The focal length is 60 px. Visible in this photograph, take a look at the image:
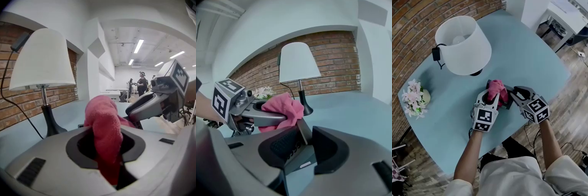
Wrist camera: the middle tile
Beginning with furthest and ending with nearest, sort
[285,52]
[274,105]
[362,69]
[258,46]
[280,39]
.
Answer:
1. [258,46]
2. [280,39]
3. [362,69]
4. [285,52]
5. [274,105]

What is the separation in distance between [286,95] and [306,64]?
0.16 meters

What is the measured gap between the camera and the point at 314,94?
0.66 m

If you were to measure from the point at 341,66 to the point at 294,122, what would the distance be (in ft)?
2.23

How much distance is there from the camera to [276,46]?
2.077 ft

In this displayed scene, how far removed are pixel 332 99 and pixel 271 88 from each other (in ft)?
1.81

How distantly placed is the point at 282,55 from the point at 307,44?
19.02 inches

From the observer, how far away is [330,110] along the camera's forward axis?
313 mm

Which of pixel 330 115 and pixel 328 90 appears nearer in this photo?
pixel 330 115

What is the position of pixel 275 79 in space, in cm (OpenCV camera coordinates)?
(-23.8, -23.0, 77.6)

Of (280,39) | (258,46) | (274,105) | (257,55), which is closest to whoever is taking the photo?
(274,105)

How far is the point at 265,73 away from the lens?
806 mm

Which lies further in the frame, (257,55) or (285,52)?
(257,55)

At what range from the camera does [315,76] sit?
0.23 meters

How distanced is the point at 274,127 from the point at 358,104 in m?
0.45

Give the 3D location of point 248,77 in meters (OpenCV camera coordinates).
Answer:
(-0.789, -0.340, 0.953)

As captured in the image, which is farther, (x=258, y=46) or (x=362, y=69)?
(x=258, y=46)

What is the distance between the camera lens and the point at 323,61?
521 mm

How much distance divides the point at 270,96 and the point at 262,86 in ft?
1.41

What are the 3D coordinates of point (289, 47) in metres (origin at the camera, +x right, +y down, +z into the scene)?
(-0.029, -0.214, 0.224)

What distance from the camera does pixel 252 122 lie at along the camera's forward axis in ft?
0.43

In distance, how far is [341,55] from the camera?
0.43m

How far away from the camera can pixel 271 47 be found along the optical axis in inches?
25.93
